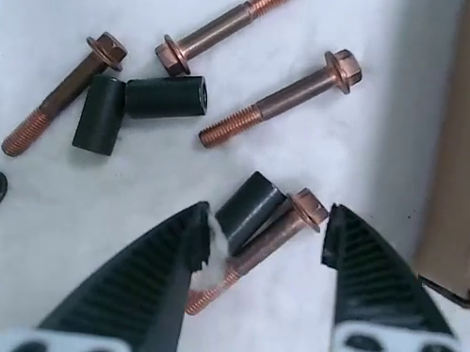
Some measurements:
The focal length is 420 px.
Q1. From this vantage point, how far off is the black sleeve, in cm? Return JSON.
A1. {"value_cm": 17.1}

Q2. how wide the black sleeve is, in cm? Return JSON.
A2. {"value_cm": 1.7}

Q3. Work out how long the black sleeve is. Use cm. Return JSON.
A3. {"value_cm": 2.8}

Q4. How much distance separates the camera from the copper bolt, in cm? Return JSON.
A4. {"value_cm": 17.4}

